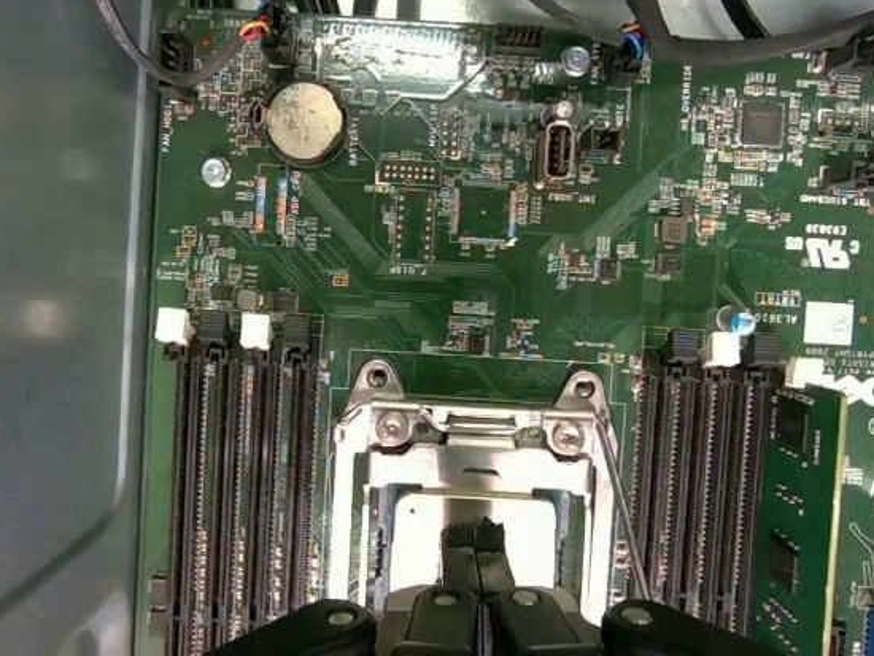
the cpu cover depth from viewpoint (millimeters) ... 164
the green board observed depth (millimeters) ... 169
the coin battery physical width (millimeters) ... 22
